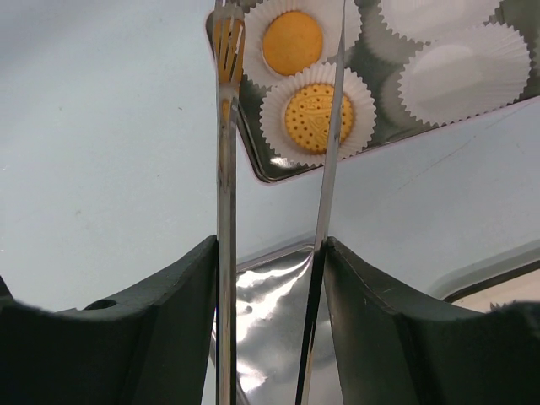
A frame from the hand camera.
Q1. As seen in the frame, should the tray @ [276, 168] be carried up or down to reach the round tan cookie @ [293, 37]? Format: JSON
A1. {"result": "up"}

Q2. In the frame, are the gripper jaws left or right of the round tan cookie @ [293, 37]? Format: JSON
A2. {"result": "left"}

